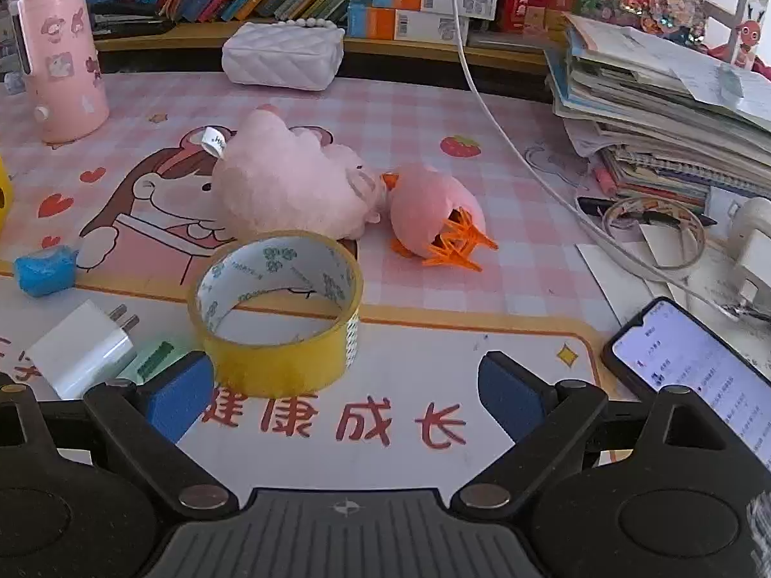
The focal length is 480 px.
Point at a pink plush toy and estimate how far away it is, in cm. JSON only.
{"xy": [276, 178], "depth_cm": 27.4}
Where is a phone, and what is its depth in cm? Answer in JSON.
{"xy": [665, 345], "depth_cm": 23.8}
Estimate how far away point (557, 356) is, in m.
0.253
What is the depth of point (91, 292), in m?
0.281
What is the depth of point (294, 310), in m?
0.278
